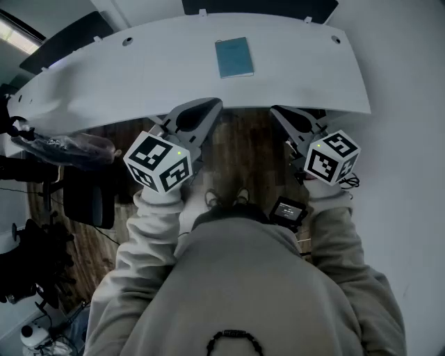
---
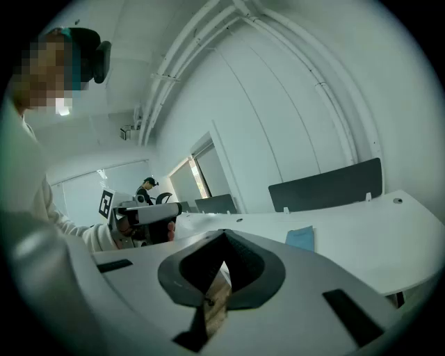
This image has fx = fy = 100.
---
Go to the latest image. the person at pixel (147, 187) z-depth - 1.58 m.
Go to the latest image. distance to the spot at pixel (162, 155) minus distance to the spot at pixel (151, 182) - 0.69 m.
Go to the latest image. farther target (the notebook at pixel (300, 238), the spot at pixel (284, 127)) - The spot at pixel (284, 127).
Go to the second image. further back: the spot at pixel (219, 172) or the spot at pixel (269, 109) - The spot at pixel (219, 172).
